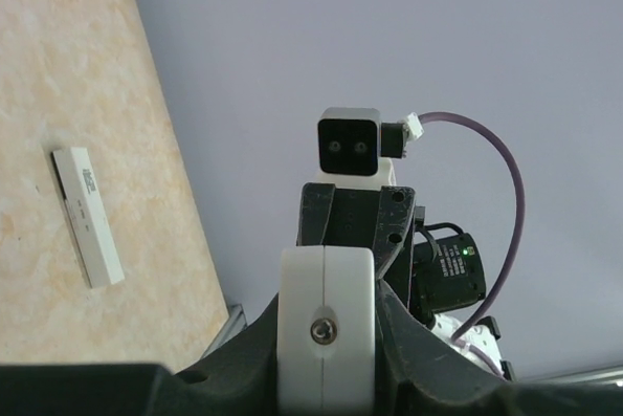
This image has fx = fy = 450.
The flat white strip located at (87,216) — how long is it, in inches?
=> 5.9 in.
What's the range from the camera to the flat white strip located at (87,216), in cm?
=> 47.7 cm.
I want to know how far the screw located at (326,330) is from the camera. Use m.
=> 0.092 m.
